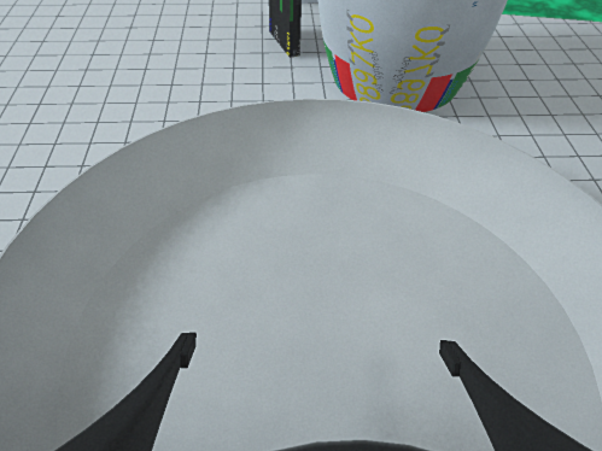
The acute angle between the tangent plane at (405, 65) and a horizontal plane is 80°.
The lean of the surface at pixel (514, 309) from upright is 90°.
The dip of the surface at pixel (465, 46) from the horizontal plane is 82°.
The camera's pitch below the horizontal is 47°.
